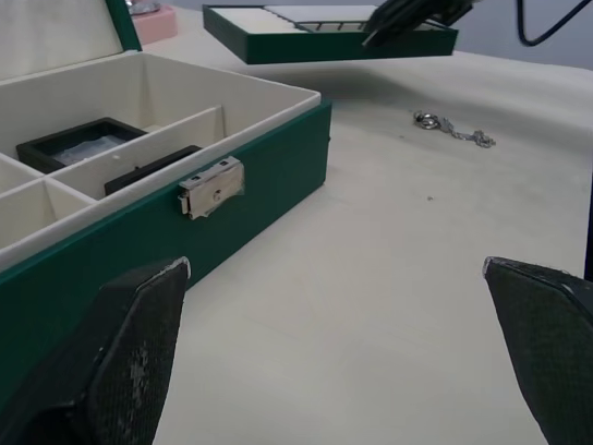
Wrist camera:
Operator: From this vantage point, how far off is the point at (581, 176)? Answer in millimetres.
Robot: 318
Operator: Okay, how far behind the point at (516, 276) does the point at (154, 241) sit? Answer in millimetres.
Robot: 90
Operator: Which is more close to camera, the point at (196, 86) or the point at (60, 284)?
Robot: point at (60, 284)
Operator: Which is further off, the point at (108, 189) or the point at (35, 65)?
Robot: point at (35, 65)
Operator: How far do you reckon the point at (516, 276) is from the point at (154, 241)? Answer in millimetres.
Robot: 136
